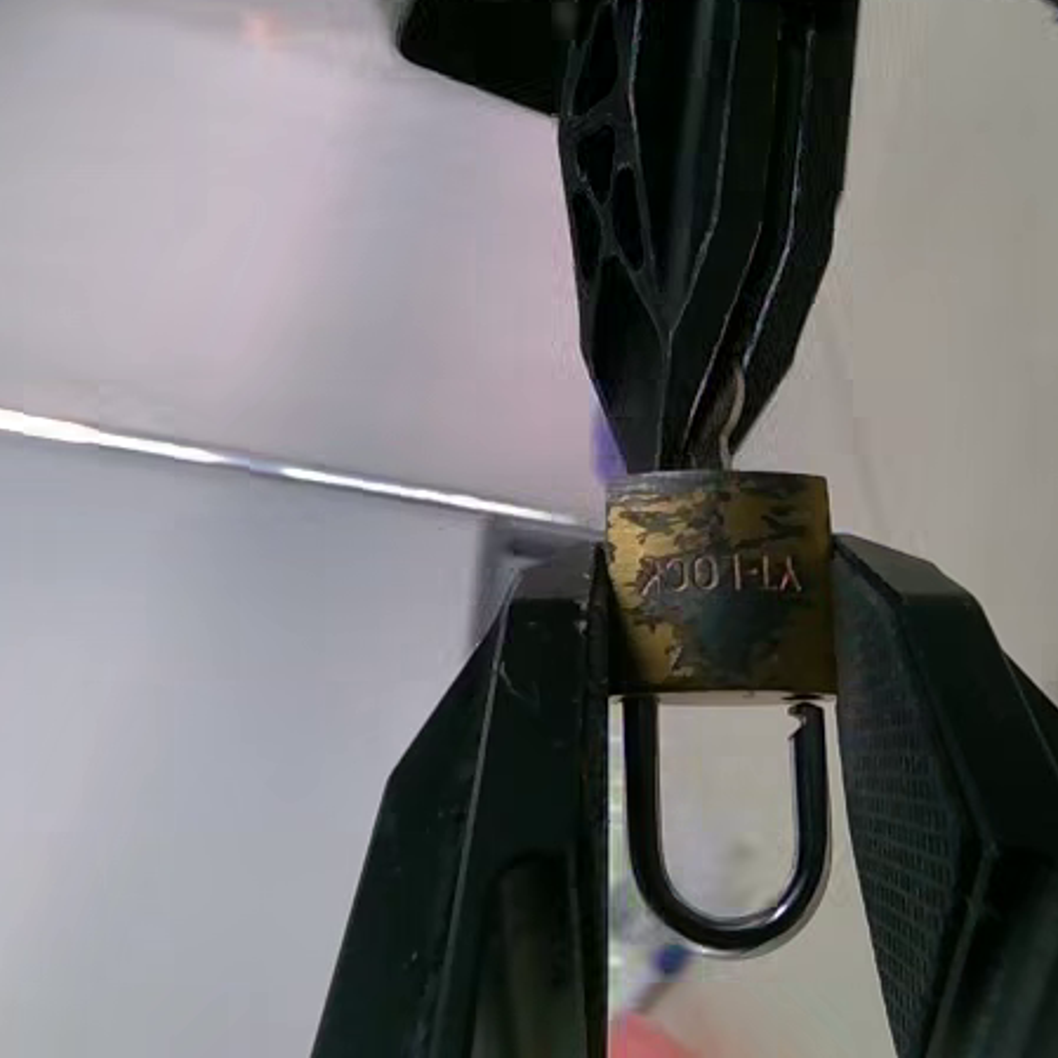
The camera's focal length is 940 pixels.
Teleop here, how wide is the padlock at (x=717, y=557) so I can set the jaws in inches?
Around 0.9 in, I'd say.
